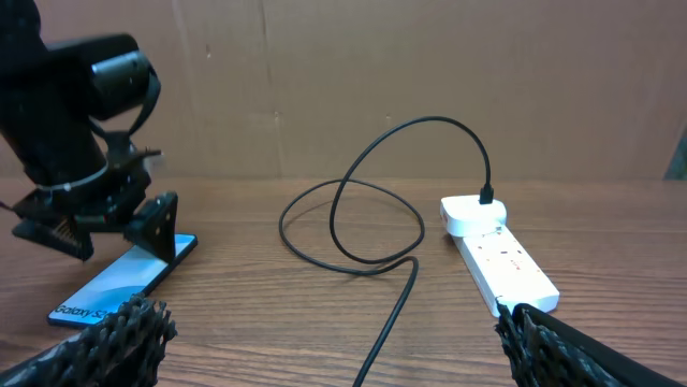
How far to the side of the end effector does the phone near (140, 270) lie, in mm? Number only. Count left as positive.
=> +231
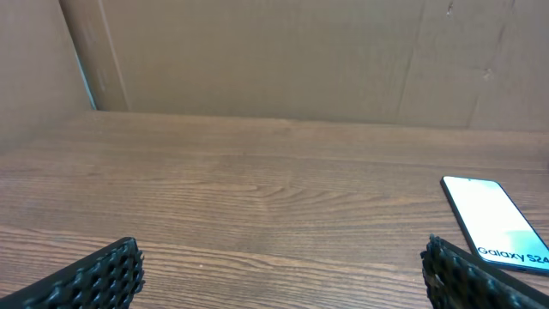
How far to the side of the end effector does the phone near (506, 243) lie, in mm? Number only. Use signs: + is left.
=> -254
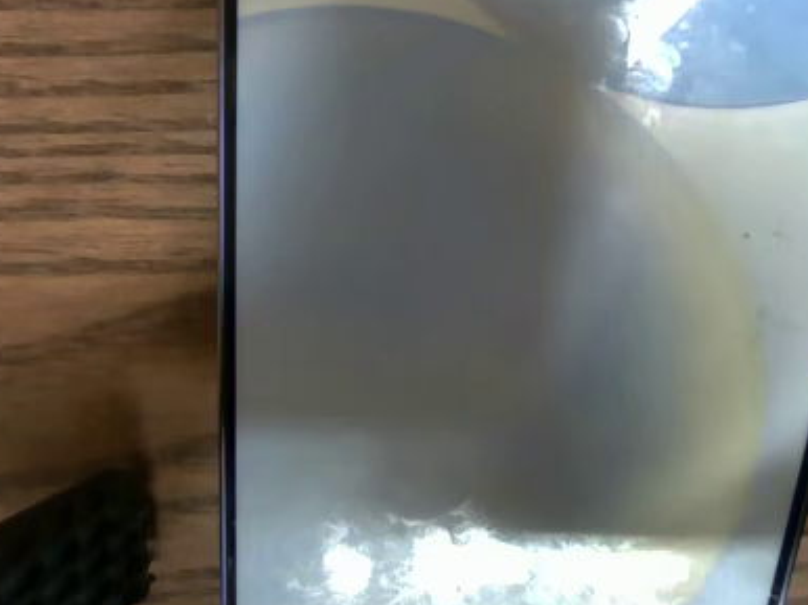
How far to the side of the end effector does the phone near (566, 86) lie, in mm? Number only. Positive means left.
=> -11
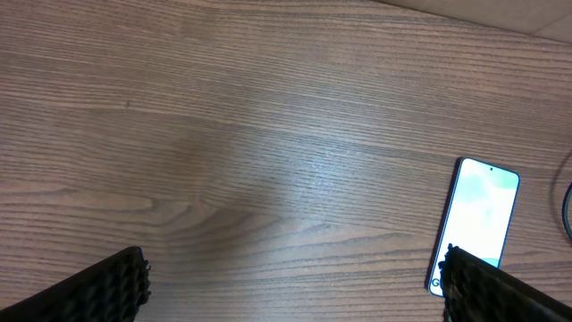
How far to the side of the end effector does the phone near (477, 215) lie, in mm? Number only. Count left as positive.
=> -216
